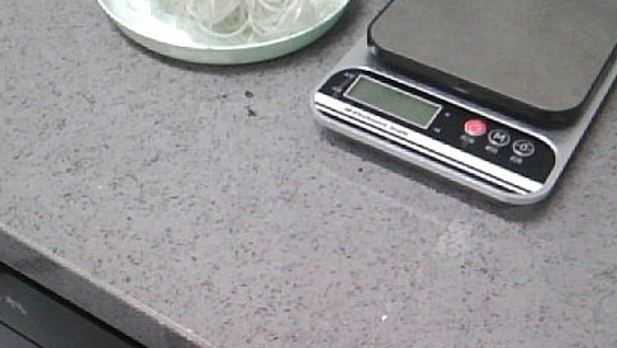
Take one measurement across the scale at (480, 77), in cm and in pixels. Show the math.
Real size ≈ 14.0 cm
Edges: (380, 14), (596, 110)
Apparent size = sqrt((596 - 380)^2 + (110 - 14)^2) = 236 px
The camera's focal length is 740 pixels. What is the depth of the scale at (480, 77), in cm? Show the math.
Distance = focal length * real size / apparent size = 740 * 14.0 / 236 = 43.9 cm
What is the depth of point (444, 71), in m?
0.426
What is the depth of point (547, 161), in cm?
40.2
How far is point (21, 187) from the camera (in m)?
0.415
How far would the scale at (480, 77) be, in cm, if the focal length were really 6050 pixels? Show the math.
Distance = focal length * real size / apparent size = 6050 * 14.0 / 236 = 358.9 cm
